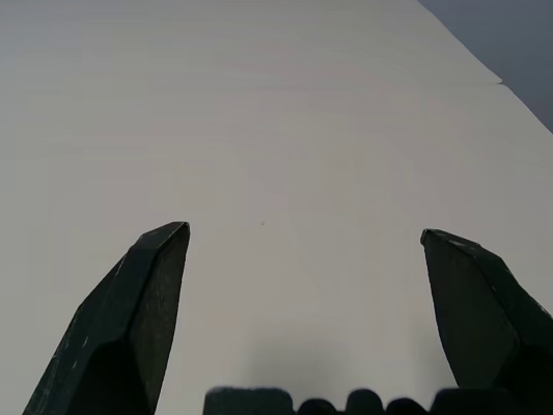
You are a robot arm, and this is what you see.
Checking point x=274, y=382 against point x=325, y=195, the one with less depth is point x=274, y=382.
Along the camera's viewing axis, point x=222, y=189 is 29 centimetres out.
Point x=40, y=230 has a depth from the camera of 27 centimetres.
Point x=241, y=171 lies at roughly 30 centimetres from the camera.
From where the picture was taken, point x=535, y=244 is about 21 centimetres away.
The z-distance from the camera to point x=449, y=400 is 6 centimetres.
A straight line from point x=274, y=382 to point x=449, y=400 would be 12 centimetres long.
